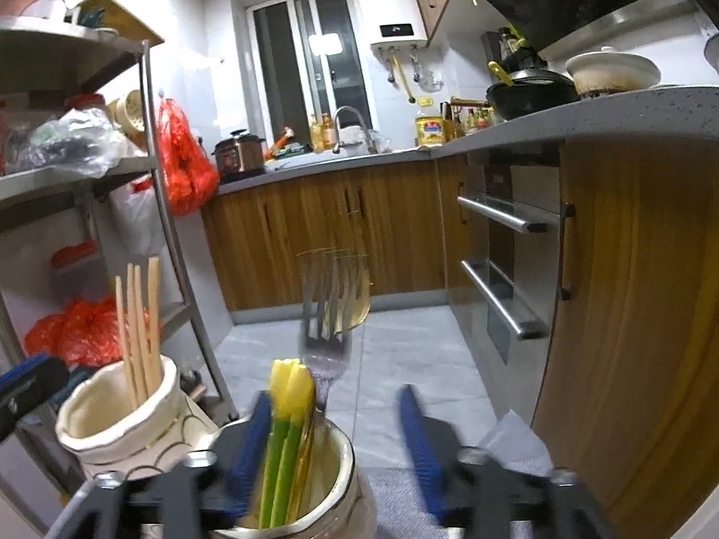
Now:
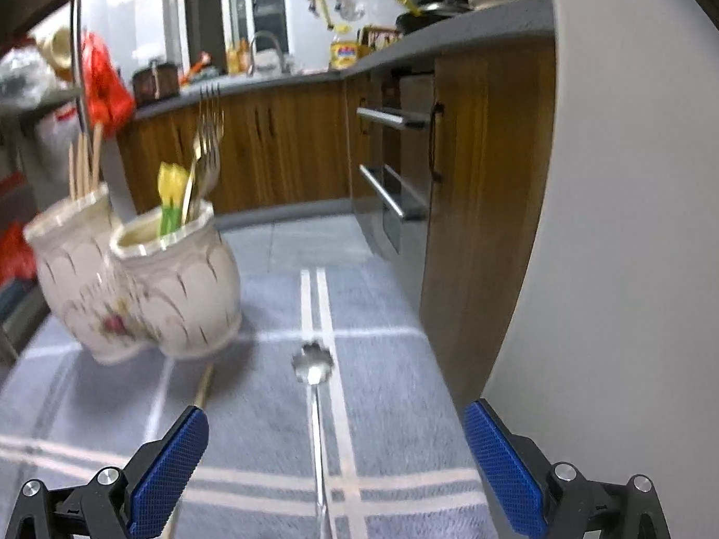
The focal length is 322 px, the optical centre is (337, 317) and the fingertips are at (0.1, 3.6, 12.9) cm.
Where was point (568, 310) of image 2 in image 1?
out of view
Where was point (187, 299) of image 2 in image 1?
out of view
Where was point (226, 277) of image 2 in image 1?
[363, 527]
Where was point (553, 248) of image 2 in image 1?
out of view
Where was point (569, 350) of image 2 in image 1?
out of view
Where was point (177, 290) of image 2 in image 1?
out of view
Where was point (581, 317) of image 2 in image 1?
out of view
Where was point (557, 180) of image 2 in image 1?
out of view
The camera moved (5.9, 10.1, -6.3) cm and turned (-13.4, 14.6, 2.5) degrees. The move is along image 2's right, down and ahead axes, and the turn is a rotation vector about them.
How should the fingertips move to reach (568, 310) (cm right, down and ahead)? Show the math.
Match in image 1: out of view, so can't triangulate
Estimated depth ≈ 14.8 cm
Right of the camera ≈ 13.1 cm
Down from the camera ≈ -0.4 cm
Offset = (right, down, depth) − fingertips = (13.1, -0.4, 14.8) − (0.1, 3.6, 12.9) = (13.0, -4.0, 1.9) cm
Between the fingers? no
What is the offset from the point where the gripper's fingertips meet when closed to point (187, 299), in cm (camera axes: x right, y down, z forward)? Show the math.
Match in image 1: out of view, so can't triangulate
Estimated depth ≈ 18.9 cm
Right of the camera ≈ -9.6 cm
Down from the camera ≈ -1.1 cm
Offset = (right, down, depth) − fingertips = (-9.6, -1.1, 18.9) − (0.1, 3.6, 12.9) = (-9.7, -4.7, 6.0) cm
Between the fingers? no
